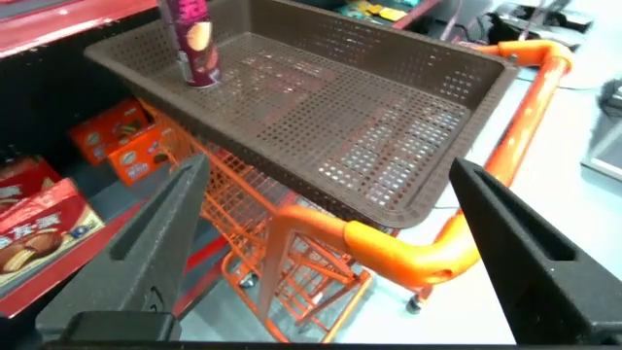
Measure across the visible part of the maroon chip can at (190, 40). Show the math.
Physical span ≈ 5.4 cm
Endpoints: (175, 45), (212, 35)
Span in pixels = √((212 - 175)² + (45 - 35)²) = 38 px
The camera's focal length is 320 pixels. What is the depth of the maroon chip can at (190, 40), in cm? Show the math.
Depth = focal length · physical span / span in pixels = 320 · 5.4 / 38 = 45.5 cm
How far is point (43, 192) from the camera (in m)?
0.563
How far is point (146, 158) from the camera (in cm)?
71.8
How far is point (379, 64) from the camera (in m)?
0.529
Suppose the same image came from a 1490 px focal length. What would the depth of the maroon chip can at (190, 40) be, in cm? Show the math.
Depth = focal length · physical span / span in pixels = 1490 · 5.4 / 38 = 211.7 cm
